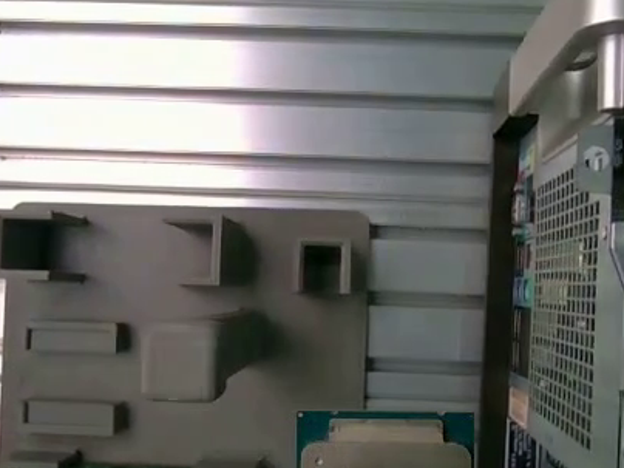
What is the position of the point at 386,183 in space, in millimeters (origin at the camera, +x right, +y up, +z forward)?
(46, 31, 372)

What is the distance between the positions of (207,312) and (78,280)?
8.0 centimetres

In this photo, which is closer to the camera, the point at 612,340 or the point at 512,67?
the point at 612,340

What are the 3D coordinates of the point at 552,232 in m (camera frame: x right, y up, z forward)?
(0.112, 0.001, 0.279)

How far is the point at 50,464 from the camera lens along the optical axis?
13.53 inches

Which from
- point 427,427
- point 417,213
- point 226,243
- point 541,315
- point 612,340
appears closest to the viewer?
point 427,427

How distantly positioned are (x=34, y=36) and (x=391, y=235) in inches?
10.08

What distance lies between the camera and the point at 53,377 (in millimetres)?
371

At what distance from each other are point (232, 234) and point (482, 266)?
0.149 metres

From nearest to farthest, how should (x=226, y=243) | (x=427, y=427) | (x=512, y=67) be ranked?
(x=427, y=427) < (x=512, y=67) < (x=226, y=243)

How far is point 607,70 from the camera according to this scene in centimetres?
20.7

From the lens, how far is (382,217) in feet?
1.214

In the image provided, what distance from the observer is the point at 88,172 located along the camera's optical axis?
0.389m

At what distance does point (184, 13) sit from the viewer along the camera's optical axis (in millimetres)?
392

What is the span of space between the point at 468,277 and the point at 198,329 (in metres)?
0.192

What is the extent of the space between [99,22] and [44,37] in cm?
3.7

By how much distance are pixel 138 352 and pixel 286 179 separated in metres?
0.137

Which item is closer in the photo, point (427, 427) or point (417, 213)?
point (427, 427)

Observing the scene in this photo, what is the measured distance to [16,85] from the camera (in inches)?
15.74

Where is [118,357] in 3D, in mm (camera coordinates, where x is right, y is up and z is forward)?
(-115, -74, 369)

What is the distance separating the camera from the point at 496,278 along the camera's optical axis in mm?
344

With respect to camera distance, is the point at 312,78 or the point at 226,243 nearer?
the point at 226,243

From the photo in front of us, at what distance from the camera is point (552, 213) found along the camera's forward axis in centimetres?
28.1
